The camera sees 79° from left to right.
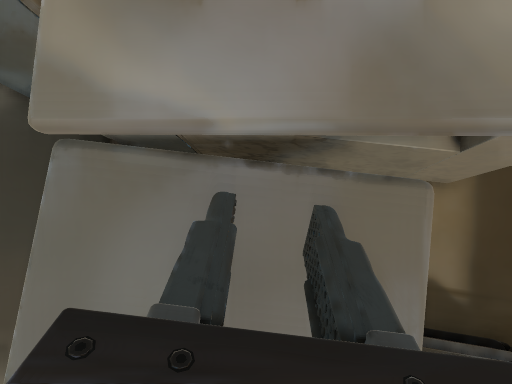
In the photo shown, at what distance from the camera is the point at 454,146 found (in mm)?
508

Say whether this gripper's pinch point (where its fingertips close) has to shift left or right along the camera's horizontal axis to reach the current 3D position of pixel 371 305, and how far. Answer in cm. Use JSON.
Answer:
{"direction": "right", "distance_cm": 2.6}

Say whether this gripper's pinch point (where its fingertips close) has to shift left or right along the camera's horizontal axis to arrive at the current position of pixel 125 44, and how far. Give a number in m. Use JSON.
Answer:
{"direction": "left", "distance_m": 0.088}

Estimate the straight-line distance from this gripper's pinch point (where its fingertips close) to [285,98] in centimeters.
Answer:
7.5

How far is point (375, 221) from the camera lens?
263 millimetres

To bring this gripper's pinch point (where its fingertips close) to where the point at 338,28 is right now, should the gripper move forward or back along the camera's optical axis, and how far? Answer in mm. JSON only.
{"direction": "forward", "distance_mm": 30}

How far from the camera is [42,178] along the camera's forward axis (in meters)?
0.582

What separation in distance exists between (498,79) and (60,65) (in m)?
0.257

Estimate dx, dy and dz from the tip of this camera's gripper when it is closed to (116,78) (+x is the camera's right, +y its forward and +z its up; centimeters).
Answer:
(-9.3, 3.9, 8.5)

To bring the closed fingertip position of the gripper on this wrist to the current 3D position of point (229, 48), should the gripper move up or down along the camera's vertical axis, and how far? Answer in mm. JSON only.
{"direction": "up", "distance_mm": 101}

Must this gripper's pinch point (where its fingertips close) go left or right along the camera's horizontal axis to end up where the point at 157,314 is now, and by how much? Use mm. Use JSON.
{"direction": "left", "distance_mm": 31}

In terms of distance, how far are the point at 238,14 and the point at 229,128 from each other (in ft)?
0.230

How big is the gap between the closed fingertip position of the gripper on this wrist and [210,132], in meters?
0.073

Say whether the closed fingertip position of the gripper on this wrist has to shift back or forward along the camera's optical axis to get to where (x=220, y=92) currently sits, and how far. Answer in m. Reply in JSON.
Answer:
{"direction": "forward", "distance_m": 0.032}

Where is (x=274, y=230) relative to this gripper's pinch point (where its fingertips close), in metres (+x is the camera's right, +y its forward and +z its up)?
(0.009, 0.118, -0.018)

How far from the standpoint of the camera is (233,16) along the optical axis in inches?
7.45

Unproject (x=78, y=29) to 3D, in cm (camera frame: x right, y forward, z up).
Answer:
(-11.2, 19.8, 10.3)

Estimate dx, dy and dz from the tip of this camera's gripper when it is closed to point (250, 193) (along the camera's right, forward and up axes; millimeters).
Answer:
(-12, 123, 14)

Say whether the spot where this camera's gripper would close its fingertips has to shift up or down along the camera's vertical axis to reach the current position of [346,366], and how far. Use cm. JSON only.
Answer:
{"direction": "down", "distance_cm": 1.8}
